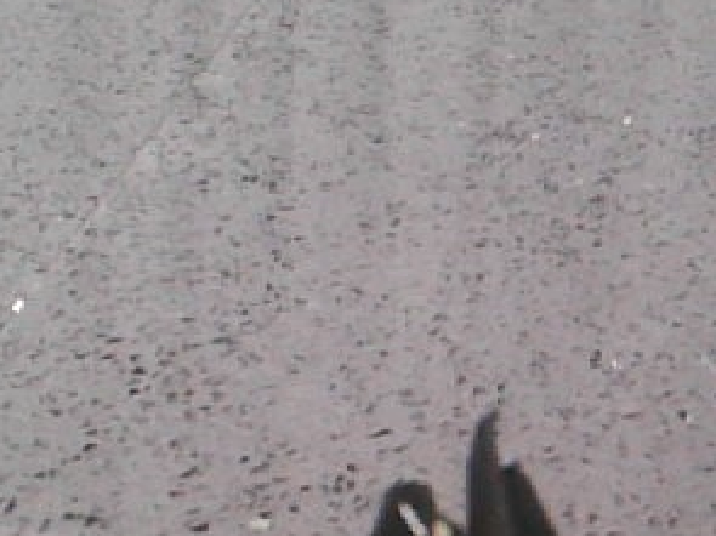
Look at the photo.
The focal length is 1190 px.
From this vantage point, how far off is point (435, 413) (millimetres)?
210 millimetres, roughly.

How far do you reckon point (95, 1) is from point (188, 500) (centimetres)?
Roughly 20.9 centimetres.

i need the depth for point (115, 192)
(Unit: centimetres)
About 27.3 centimetres.

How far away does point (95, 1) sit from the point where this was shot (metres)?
About 0.361 metres from the camera.

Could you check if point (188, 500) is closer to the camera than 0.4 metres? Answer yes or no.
Yes.

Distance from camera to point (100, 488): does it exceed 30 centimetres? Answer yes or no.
No.

